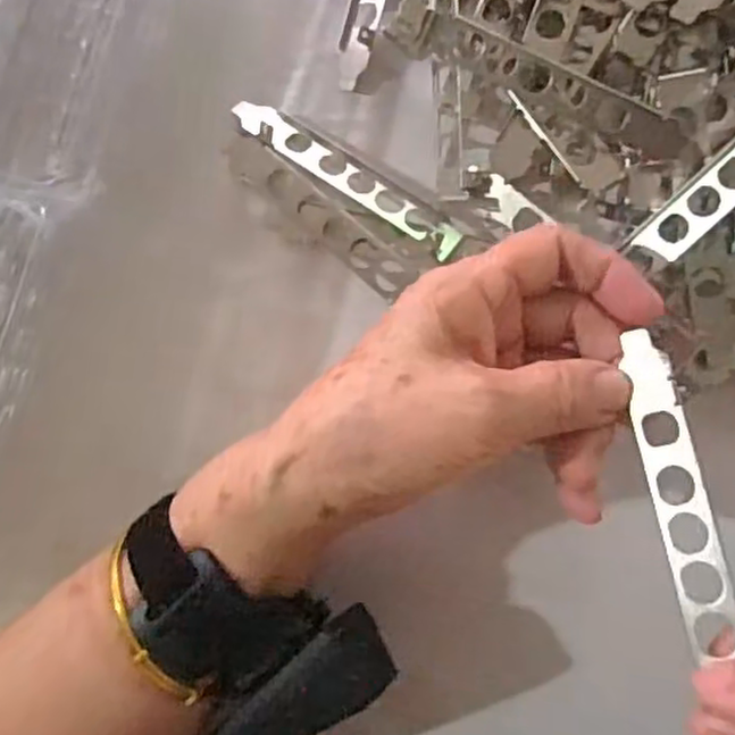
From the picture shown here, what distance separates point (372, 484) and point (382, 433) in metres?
0.018

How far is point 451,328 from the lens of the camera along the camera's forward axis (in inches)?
10.77

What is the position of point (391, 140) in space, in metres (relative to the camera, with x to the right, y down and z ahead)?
(0.011, -0.104, 0.349)

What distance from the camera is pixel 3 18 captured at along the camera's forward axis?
0.314m

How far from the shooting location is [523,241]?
282mm

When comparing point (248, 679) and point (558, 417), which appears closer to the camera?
point (558, 417)

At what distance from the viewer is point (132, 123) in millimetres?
342

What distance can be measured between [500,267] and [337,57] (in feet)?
0.466

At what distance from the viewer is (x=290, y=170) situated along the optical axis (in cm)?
34.3

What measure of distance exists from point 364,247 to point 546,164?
8.8cm

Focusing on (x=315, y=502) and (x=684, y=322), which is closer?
(x=315, y=502)

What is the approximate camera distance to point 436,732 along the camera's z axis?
351 mm

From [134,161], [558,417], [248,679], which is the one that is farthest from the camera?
[134,161]

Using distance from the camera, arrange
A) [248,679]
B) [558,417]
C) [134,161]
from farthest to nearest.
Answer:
1. [134,161]
2. [248,679]
3. [558,417]

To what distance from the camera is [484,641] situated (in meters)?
0.348

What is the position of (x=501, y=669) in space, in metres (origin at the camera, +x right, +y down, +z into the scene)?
(0.056, 0.123, 0.348)

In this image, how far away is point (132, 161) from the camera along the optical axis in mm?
341

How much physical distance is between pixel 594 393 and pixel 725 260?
0.314 feet

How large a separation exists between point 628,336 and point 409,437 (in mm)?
93

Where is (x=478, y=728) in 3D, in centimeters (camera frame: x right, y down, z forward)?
(4.6, 14.6, 35.0)

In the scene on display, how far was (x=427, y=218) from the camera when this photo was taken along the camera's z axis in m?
0.340

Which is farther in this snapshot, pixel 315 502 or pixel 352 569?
pixel 352 569

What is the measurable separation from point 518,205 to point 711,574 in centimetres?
15.9
